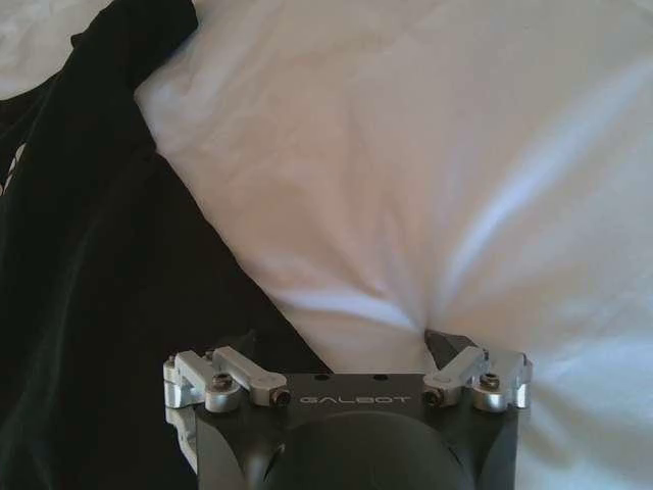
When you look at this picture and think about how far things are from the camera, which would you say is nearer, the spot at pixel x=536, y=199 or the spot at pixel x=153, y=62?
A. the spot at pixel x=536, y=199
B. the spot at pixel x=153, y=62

A. the spot at pixel x=536, y=199

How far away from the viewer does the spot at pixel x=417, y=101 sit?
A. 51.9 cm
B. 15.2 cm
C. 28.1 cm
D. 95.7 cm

C. 28.1 cm

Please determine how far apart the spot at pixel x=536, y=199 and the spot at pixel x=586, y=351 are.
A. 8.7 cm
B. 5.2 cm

A. 8.7 cm

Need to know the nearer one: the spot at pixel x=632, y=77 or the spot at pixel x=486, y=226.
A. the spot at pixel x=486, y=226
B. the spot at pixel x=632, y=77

B. the spot at pixel x=632, y=77

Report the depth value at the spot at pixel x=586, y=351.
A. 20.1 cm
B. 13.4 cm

A. 20.1 cm

